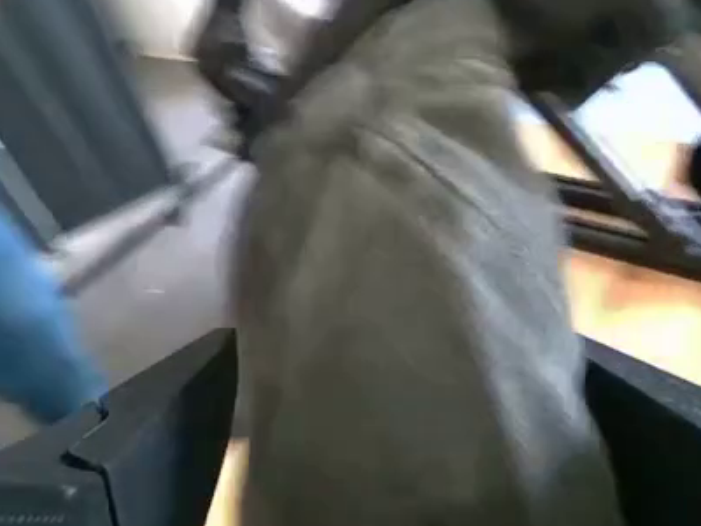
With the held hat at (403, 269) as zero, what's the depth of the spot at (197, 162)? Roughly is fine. 251 cm
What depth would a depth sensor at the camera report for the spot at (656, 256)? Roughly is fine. 46 cm
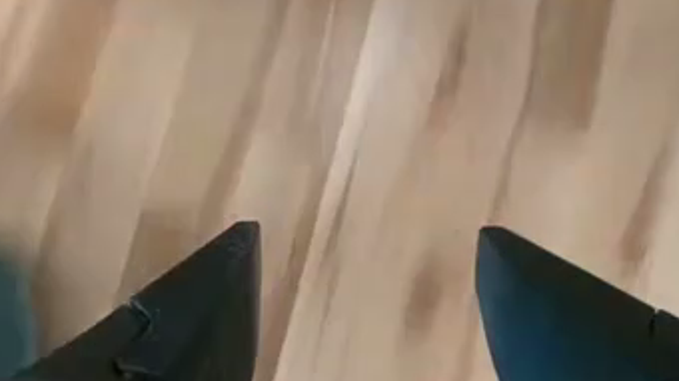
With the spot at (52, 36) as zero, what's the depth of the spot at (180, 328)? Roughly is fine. -28 cm
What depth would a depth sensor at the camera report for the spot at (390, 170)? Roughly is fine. 36 cm
